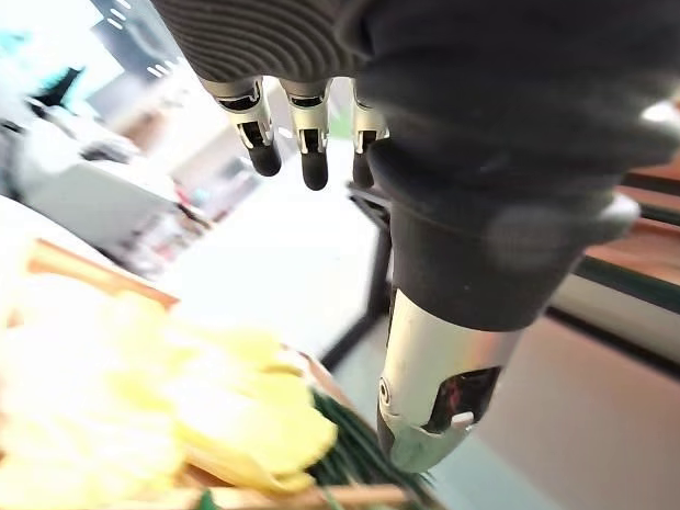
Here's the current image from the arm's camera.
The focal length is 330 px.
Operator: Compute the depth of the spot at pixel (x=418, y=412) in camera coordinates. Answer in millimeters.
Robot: 114 mm
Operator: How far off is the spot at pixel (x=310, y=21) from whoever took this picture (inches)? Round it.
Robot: 3 in
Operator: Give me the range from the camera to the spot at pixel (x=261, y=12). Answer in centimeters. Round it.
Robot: 7 cm
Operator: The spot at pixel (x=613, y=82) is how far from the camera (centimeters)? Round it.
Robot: 4 cm
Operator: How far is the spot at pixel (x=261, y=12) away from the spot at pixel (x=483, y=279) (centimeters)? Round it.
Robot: 7 cm
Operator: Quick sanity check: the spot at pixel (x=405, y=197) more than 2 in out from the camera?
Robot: yep
